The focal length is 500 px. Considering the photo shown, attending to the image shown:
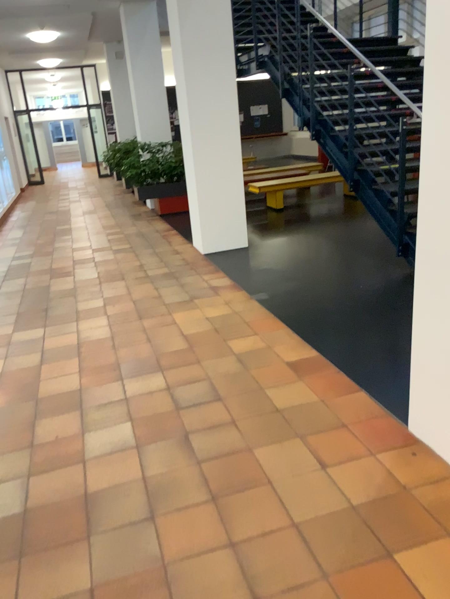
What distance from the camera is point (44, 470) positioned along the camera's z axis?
234 centimetres

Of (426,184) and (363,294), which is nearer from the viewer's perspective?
(426,184)

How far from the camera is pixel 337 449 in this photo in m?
2.30

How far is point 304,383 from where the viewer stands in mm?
2869

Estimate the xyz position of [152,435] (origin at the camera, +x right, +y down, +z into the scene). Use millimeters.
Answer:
(-363, 722, 2514)

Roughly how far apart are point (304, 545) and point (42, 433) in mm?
1530

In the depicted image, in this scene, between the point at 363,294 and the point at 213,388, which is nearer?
the point at 213,388

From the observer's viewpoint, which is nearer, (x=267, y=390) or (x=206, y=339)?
(x=267, y=390)

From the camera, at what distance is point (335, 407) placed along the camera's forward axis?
103 inches

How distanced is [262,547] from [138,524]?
0.50 m

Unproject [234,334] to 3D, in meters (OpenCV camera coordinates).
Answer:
(0.08, 0.31, 3.62)

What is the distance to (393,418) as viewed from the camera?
8.16 feet

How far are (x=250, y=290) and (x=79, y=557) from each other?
299cm

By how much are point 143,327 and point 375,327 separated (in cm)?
176

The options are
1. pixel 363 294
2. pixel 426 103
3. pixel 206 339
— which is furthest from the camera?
pixel 363 294

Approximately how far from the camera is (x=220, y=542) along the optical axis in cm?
183

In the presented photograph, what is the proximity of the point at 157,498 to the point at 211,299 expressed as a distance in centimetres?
246

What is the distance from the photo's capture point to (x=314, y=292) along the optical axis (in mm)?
4309

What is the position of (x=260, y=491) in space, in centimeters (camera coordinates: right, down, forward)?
(15, 83, 206)

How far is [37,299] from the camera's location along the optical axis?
4.82m

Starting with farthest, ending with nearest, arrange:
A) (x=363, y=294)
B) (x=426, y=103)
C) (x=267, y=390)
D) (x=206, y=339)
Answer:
(x=363, y=294) > (x=206, y=339) > (x=267, y=390) > (x=426, y=103)

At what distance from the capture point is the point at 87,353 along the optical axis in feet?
11.7

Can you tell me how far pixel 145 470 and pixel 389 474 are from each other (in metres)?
1.07
